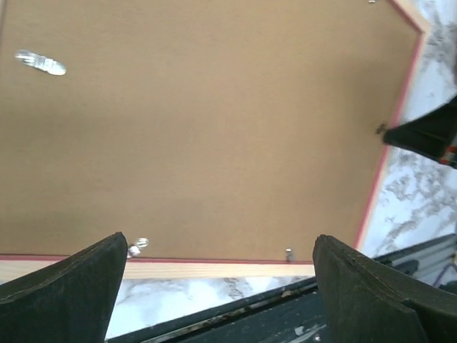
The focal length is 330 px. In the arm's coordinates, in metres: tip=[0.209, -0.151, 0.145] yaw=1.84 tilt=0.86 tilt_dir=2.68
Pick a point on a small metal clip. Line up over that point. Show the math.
Small metal clip: at (26, 57)
Where the gripper would land: (121, 189)
Gap right in the picture ≈ -0.048 m
Gap up in the picture ≈ 0.088 m
Picture right, in the arm's axes = (cos(yaw), sin(yaw)) = (cos(1.84), sin(1.84)) = (-0.266, 0.964)
Picture up, in the arm's axes = (-sin(yaw), cos(yaw)) = (-0.964, -0.266)
Move = gap right · picture right + gap up · picture up = -0.048 · (-0.266, 0.964) + 0.088 · (-0.964, -0.266) = (-0.072, -0.070) m
Target = tip + move = (0.209, -0.151) + (-0.072, -0.070) = (0.137, -0.221) m
Distance to move = √((-0.072)² + (-0.070)²) = 0.100 m
Lined up before moving (within 0.02 m)? 0.100 ≥ 0.02, so no
